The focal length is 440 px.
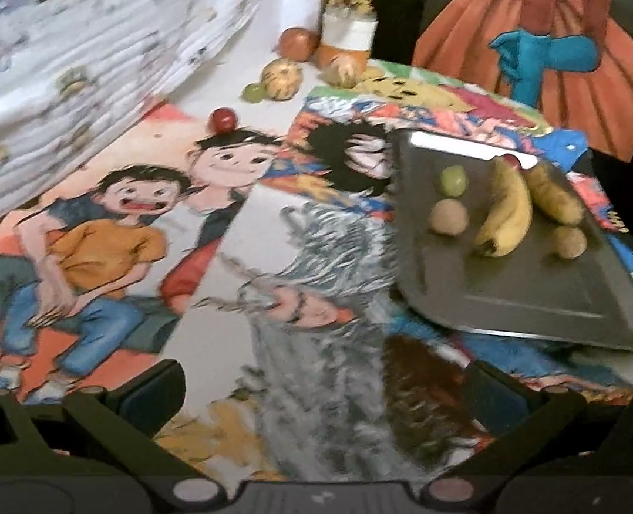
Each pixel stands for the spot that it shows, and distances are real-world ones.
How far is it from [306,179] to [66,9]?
23.1cm

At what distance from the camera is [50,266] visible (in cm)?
23.2

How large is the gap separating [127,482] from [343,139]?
1.364ft

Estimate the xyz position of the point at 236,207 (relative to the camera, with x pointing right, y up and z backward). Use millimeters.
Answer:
(-58, 36, -313)

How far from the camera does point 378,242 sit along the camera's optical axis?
30.1 centimetres

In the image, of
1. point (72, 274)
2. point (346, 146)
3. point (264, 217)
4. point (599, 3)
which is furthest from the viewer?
point (599, 3)

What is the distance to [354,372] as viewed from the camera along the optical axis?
0.20m

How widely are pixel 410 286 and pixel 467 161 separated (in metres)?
0.25

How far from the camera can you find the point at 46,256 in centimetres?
23.6

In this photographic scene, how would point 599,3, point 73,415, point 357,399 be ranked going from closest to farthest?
1. point 73,415
2. point 357,399
3. point 599,3

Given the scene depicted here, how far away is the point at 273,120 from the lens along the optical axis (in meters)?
0.46

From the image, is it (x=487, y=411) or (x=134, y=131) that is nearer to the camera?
(x=487, y=411)

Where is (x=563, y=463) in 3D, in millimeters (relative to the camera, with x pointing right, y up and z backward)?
(42, -35, -60)

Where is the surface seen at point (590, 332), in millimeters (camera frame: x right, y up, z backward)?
(182, -50, -245)

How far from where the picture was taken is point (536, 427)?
0.07m

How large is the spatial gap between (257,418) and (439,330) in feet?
0.39

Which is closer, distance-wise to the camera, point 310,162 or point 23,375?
point 23,375

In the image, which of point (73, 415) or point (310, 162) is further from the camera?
point (310, 162)

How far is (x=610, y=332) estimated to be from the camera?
25.0cm

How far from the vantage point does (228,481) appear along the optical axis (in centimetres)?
14.6

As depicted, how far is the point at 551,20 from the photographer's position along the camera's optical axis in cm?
73.5

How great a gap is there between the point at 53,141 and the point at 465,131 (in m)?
0.44

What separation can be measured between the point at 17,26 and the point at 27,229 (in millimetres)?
134
